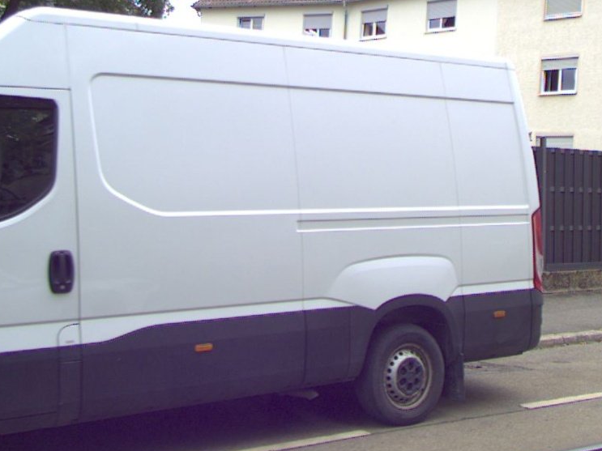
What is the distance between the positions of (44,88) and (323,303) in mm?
2119

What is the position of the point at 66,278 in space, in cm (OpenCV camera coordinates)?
(-126, 27, 426)

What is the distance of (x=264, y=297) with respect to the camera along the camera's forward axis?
4.91 metres

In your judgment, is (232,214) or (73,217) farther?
(232,214)

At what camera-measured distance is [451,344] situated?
5820mm

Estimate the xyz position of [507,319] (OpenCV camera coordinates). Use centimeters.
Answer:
(154, 67, 604)

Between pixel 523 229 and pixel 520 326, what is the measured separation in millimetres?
712

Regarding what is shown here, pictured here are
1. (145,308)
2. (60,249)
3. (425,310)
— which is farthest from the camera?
(425,310)

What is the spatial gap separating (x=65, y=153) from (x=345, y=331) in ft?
6.87

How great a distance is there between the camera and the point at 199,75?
15.8 ft

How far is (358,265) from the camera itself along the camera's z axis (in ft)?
17.4

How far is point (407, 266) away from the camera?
551cm

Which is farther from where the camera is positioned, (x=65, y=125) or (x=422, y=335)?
(x=422, y=335)

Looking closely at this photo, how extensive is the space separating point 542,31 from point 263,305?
28.2 meters

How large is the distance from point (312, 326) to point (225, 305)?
641 mm

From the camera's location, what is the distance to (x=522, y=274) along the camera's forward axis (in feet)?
20.1

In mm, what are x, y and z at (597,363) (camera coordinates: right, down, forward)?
(2780, 1248, 7627)

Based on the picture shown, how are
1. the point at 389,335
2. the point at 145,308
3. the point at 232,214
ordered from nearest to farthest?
1. the point at 145,308
2. the point at 232,214
3. the point at 389,335

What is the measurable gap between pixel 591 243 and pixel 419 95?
8170 millimetres

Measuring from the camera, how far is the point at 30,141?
4.28 meters

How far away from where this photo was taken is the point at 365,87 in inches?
216

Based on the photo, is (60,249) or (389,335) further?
(389,335)

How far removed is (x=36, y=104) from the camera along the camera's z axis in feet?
14.0
